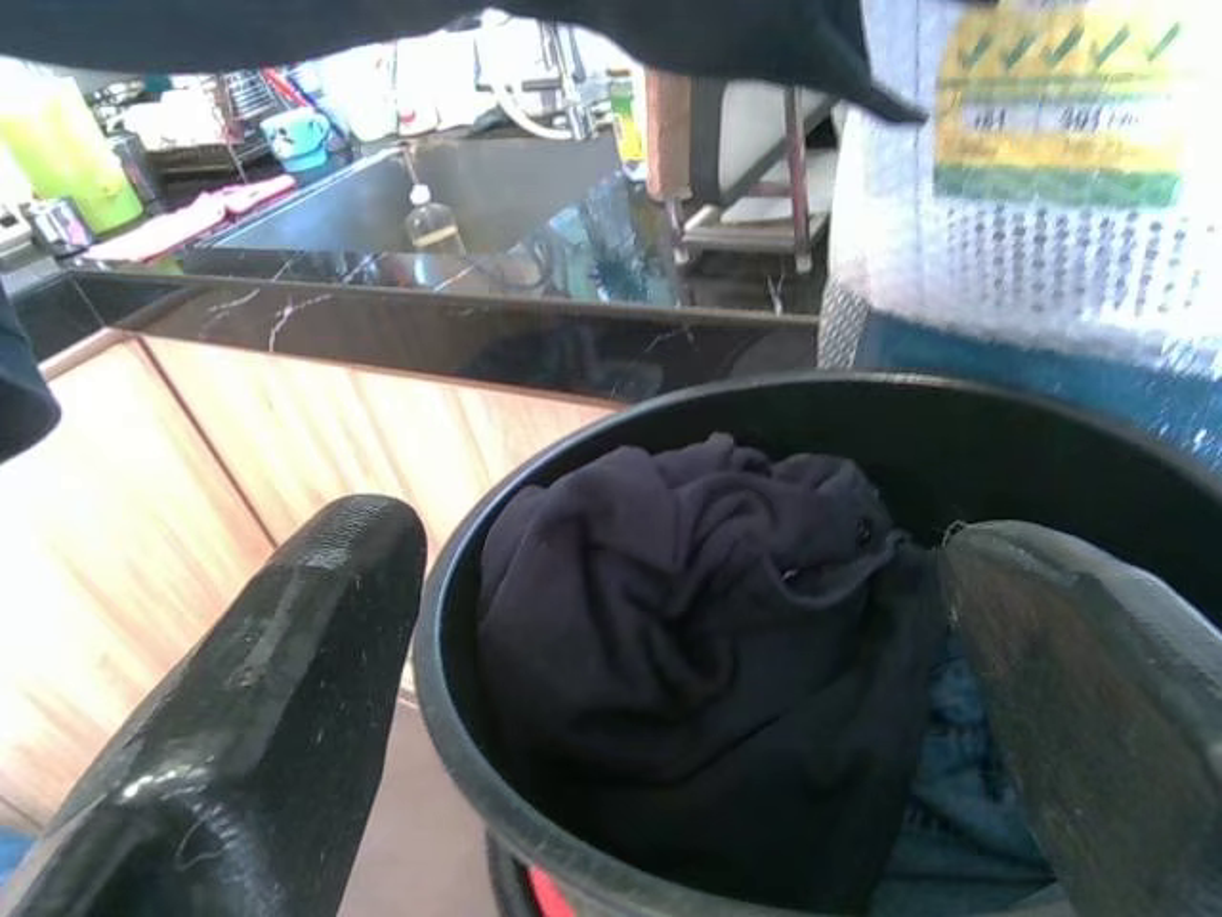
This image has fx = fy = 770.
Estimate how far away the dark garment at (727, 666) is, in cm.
29.4
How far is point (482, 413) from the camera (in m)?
0.787
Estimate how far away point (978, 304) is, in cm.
32.8
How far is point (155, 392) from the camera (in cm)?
96.8
